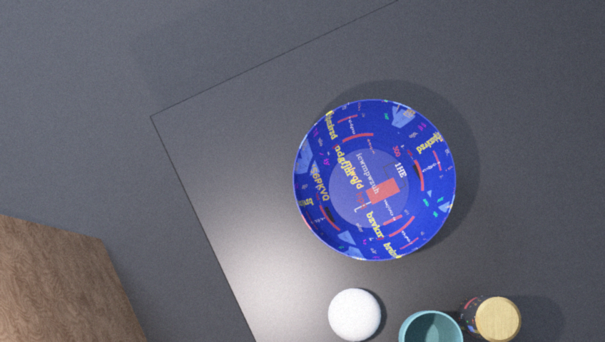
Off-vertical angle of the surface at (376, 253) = 24°
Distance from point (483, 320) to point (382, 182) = 9.5 in
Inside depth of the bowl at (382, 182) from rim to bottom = 3.7 in
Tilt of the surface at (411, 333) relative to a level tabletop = 0°
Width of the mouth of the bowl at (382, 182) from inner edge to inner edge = 7.7 in
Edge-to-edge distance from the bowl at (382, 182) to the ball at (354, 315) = 1.7 in
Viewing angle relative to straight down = 8°
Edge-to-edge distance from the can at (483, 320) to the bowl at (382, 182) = 3.6 in
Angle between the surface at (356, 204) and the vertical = 90°
